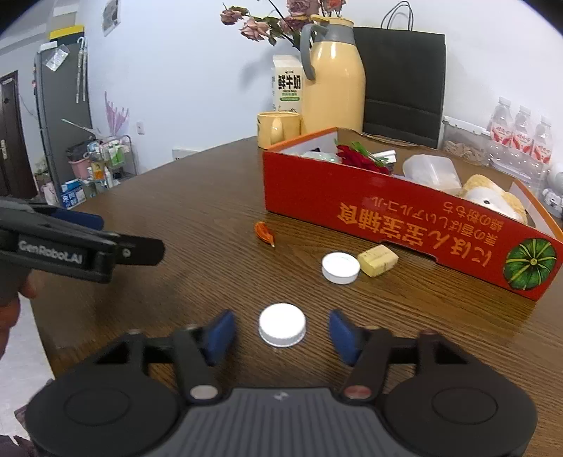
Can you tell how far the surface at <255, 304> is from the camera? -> 184 millimeters
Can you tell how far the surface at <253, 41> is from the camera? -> 702 millimeters
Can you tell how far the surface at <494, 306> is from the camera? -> 171 millimeters
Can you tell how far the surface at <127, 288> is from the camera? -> 195 millimeters
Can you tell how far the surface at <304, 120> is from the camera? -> 515 millimeters
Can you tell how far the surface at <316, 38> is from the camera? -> 411 millimeters
